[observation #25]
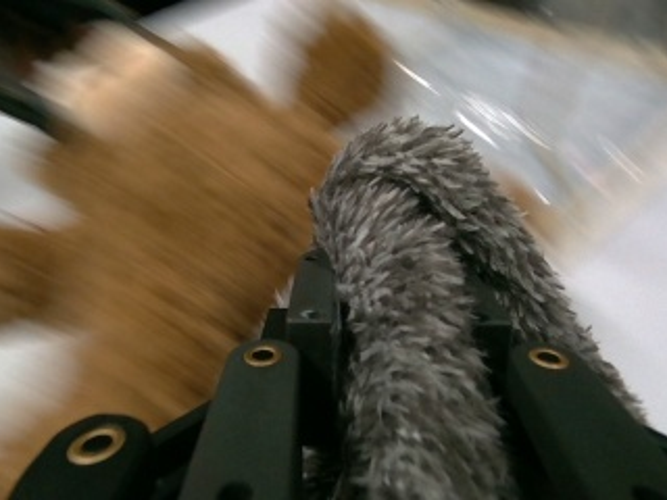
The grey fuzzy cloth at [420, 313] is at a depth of seventy-five millimetres.
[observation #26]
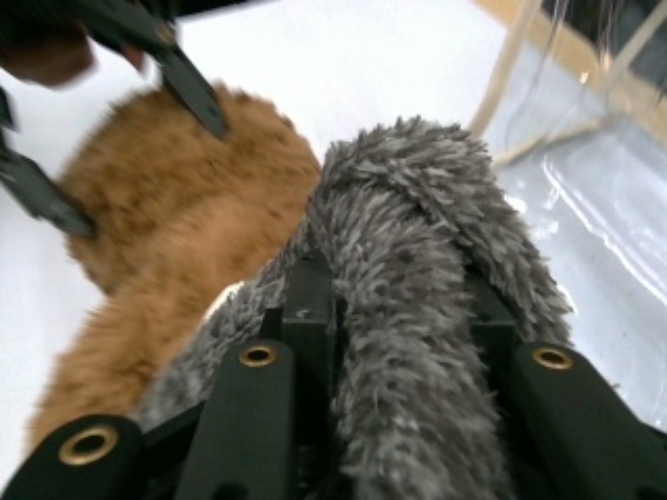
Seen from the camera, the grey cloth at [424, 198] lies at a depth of eighty-nine millimetres.
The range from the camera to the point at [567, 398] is sixty-one millimetres.
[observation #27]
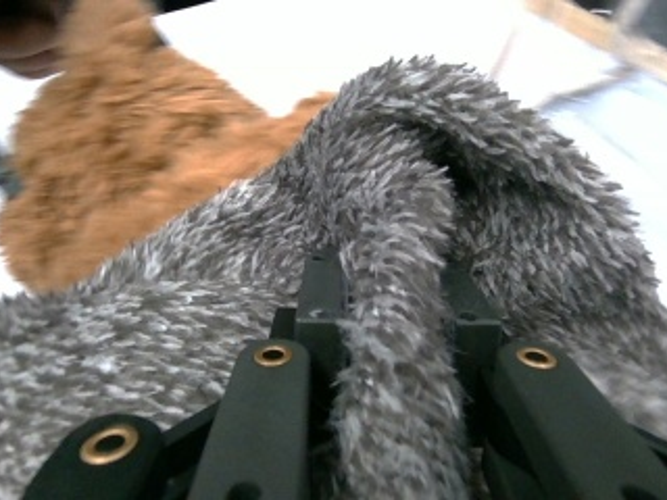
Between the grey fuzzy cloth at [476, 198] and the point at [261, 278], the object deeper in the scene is the point at [261, 278].
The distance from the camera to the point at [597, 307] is ninety-one millimetres.
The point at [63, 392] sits ninety millimetres from the camera.
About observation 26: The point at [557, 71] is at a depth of four hundred twenty-four millimetres.
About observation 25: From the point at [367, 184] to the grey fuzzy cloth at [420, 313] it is thirty-two millimetres.
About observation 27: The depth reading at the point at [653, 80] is three hundred sixty-four millimetres.
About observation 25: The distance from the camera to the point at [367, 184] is ninety-five millimetres.
